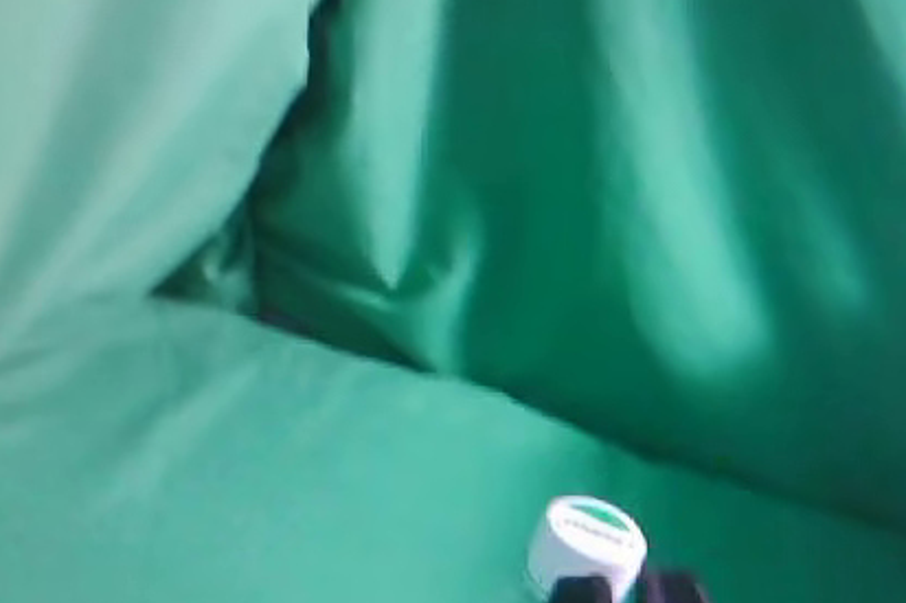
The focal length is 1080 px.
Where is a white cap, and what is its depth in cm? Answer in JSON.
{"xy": [584, 542], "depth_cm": 30.0}
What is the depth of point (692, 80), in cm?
71.5
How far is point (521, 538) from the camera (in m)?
0.650
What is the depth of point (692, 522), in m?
0.737
